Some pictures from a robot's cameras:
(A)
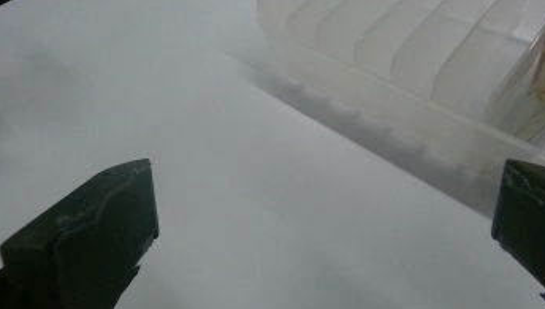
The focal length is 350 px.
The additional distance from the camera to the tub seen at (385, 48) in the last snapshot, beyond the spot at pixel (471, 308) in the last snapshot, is 4.7 cm.
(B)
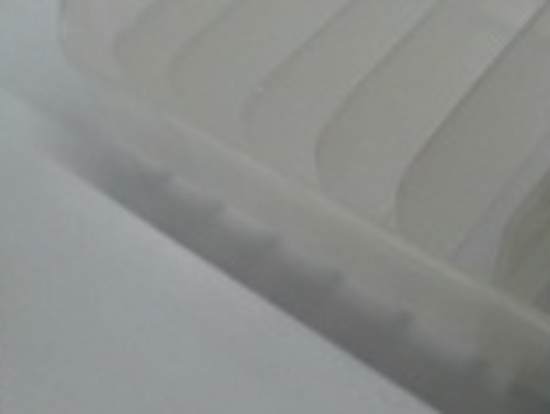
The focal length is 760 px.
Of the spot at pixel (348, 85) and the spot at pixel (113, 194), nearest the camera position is the spot at pixel (348, 85).
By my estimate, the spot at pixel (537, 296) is 19.0 cm from the camera.
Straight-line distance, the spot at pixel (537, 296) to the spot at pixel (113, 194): 15.0 cm.
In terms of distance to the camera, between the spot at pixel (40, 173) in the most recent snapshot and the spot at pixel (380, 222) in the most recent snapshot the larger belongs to the spot at pixel (40, 173) in the most recent snapshot.
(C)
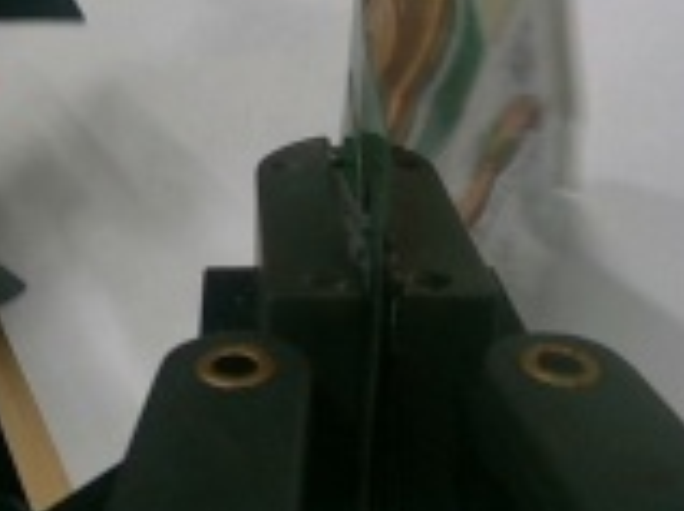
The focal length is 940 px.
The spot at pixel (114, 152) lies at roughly 37.0 cm from the camera.
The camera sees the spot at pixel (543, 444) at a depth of 6.5 cm.
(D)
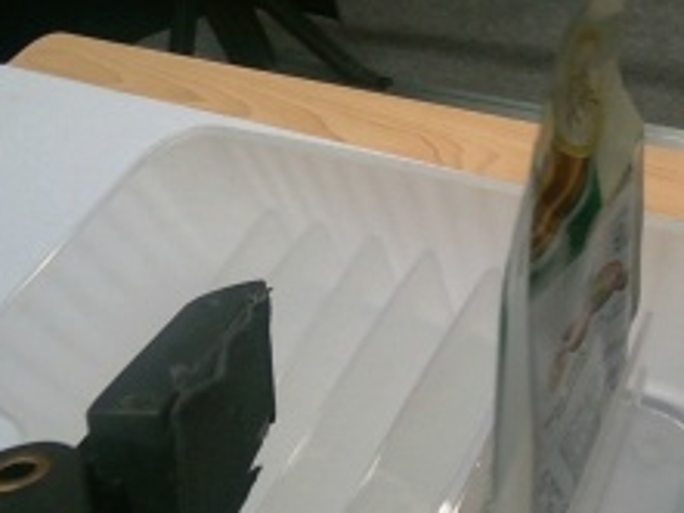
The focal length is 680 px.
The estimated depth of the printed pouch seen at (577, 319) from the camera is 14.4 cm.
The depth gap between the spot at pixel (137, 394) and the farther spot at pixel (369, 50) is 155.2 cm.
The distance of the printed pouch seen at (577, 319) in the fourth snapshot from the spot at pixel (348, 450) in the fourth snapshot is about 11.7 cm.
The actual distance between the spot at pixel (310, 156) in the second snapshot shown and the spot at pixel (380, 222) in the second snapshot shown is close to 3.8 cm.
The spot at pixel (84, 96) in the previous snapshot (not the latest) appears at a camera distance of 39.8 cm.
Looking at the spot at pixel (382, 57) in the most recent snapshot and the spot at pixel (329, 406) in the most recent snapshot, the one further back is the spot at pixel (382, 57) in the most recent snapshot.
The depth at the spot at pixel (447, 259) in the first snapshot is 17.7 cm.
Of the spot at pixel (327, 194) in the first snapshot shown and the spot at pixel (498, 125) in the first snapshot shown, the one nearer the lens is the spot at pixel (498, 125) in the first snapshot shown.
